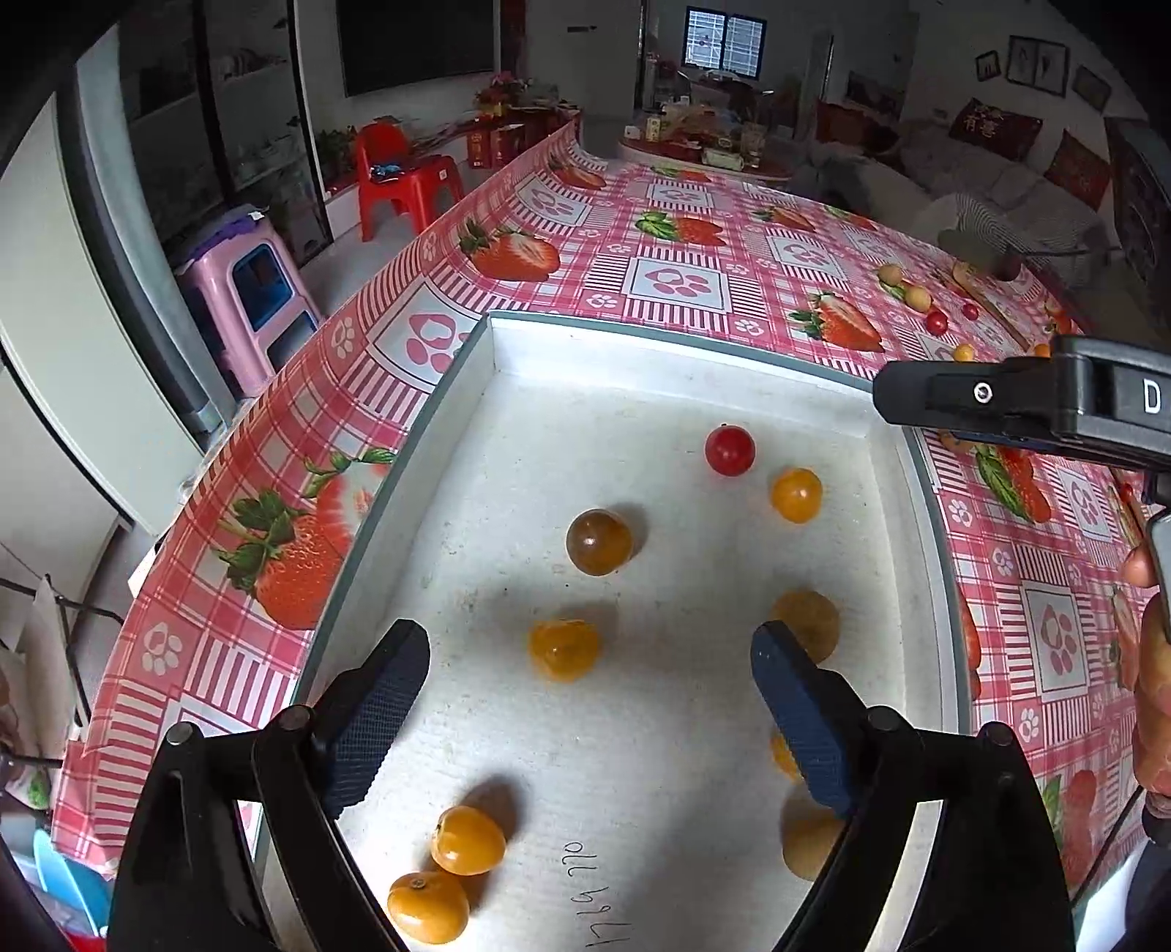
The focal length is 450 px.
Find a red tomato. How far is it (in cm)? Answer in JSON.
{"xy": [730, 451], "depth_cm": 17.7}
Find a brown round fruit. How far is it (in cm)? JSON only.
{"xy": [811, 616], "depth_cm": 12.9}
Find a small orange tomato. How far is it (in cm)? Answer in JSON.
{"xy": [469, 841], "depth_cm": 9.3}
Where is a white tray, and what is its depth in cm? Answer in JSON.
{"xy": [640, 768], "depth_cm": 12.2}
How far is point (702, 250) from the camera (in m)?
0.336
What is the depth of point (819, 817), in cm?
10.7
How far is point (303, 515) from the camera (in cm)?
15.4
